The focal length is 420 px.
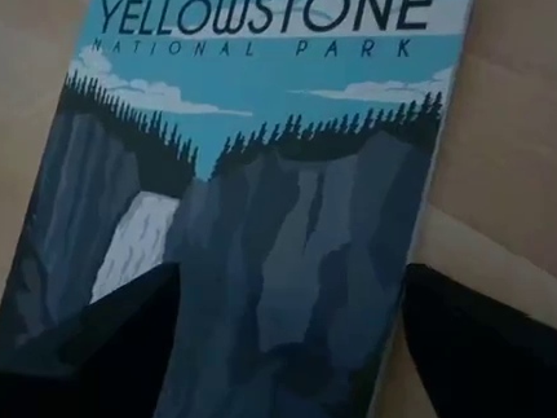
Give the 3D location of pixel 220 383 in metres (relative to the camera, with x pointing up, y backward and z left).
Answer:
(-0.050, -0.119, 0.017)

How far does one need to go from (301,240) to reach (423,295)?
0.119ft

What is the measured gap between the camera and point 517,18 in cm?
11.5

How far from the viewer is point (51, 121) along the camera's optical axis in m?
0.18

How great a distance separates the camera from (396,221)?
0.11 m

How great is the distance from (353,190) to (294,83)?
0.04m

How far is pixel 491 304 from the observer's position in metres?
0.08

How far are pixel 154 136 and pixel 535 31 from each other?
11.7 cm

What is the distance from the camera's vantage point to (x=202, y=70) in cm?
14.1

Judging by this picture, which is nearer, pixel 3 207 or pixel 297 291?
pixel 297 291

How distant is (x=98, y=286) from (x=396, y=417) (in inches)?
4.10

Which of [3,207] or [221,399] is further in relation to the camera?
[3,207]

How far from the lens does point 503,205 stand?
107 mm

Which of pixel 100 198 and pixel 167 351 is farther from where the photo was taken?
pixel 100 198

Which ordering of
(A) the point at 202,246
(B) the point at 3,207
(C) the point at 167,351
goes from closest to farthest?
(C) the point at 167,351, (A) the point at 202,246, (B) the point at 3,207

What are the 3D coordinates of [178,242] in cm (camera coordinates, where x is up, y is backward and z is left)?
(-1.1, -13.4, 3.2)

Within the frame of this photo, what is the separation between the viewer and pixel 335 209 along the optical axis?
0.12 meters

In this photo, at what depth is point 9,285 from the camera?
0.566ft

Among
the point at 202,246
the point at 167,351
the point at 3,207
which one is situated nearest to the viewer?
the point at 167,351

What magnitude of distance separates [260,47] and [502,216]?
3.38 inches

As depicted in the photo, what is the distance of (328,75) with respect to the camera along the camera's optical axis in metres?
0.12

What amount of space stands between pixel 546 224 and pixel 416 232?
2.9 cm

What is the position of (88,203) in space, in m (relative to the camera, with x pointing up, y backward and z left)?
(0.002, -0.155, 0.073)
